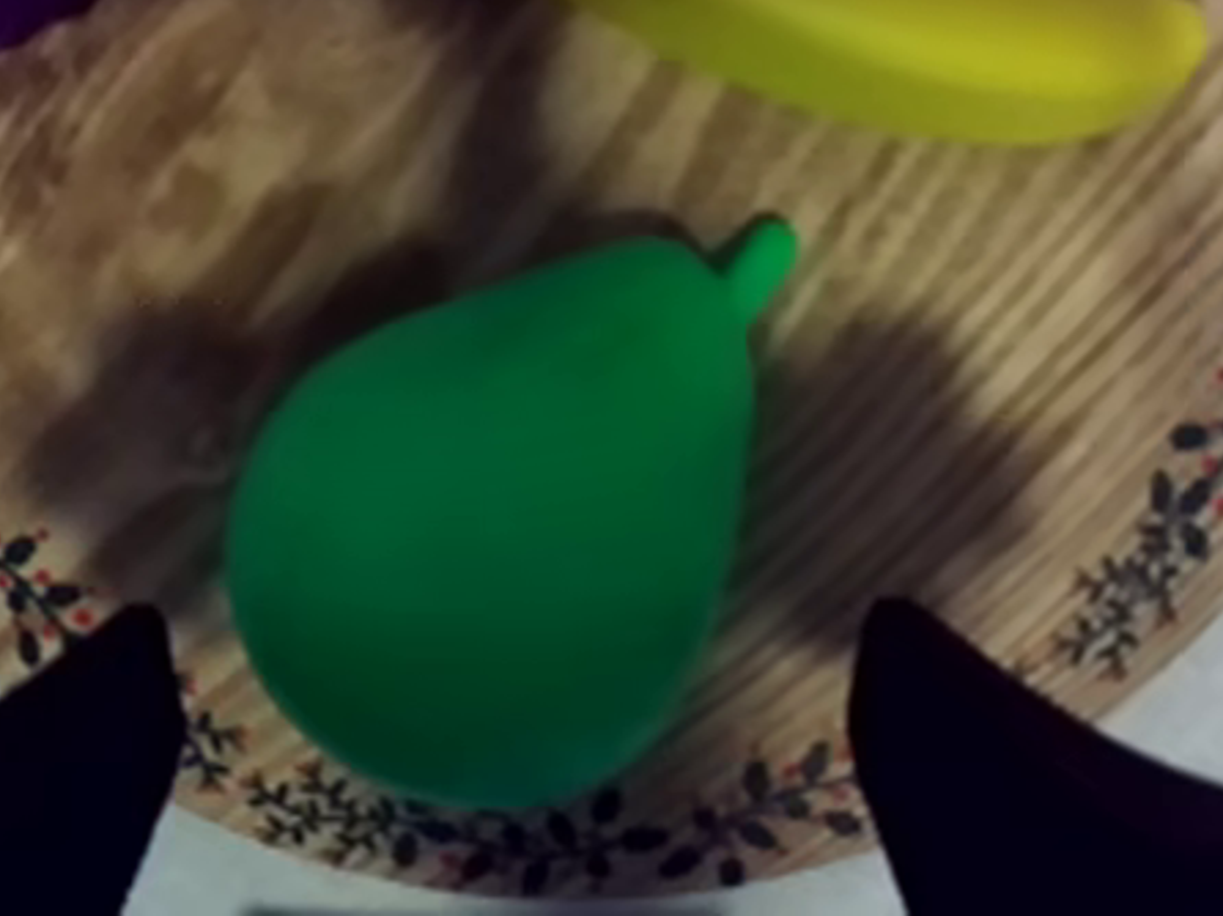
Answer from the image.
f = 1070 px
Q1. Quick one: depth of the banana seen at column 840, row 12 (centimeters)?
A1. 11.3cm

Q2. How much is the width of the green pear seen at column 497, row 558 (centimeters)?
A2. 6.1cm

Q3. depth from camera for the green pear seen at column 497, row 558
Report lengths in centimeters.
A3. 11.7cm

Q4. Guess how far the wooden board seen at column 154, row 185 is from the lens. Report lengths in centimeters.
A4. 15.5cm

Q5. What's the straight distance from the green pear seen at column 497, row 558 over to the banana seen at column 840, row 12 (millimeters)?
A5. 73mm

